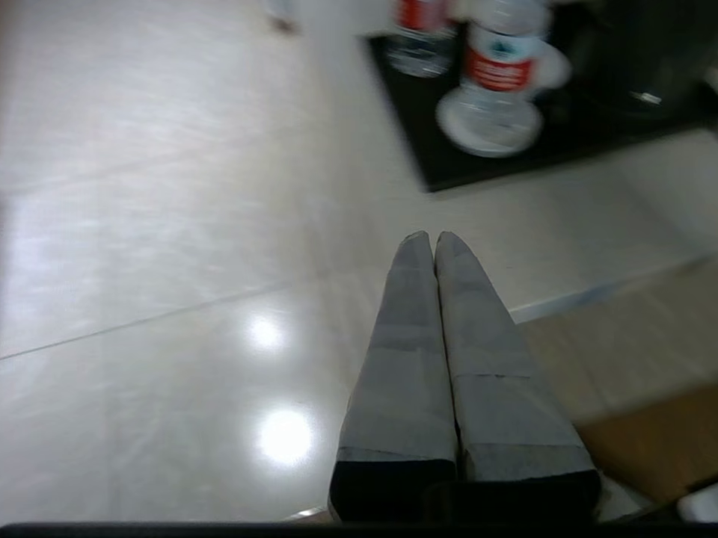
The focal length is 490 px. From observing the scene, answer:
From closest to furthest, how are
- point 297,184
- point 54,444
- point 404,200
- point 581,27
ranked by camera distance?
point 404,200
point 581,27
point 54,444
point 297,184

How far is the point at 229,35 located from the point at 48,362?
153.1 centimetres

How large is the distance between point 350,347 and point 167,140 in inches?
42.38

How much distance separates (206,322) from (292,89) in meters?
1.024

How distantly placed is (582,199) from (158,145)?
66.06 inches

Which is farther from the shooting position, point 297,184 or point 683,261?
point 297,184

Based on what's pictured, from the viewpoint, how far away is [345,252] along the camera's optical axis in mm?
1515

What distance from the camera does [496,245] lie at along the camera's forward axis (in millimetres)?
460

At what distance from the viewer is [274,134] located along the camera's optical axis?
71.16 inches

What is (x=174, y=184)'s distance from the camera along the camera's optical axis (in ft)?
5.609

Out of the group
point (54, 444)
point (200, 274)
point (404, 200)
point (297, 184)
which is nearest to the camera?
point (404, 200)

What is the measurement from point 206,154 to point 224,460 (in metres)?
1.071

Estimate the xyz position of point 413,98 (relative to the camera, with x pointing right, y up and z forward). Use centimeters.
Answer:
(6.4, 19.8, 56.4)

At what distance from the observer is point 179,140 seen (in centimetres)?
182.7

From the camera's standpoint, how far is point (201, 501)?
1.153 m

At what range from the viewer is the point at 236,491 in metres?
1.163

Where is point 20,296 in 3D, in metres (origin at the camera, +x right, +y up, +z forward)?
(-0.979, -0.080, 1.474)

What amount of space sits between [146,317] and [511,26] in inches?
50.90

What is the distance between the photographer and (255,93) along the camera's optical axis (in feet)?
6.388

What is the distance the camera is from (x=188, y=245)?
61.55 inches

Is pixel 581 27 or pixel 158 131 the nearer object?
pixel 581 27

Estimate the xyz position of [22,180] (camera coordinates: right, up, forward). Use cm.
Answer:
(-114.9, 30.4, 174.5)

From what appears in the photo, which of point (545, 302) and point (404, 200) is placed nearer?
point (545, 302)
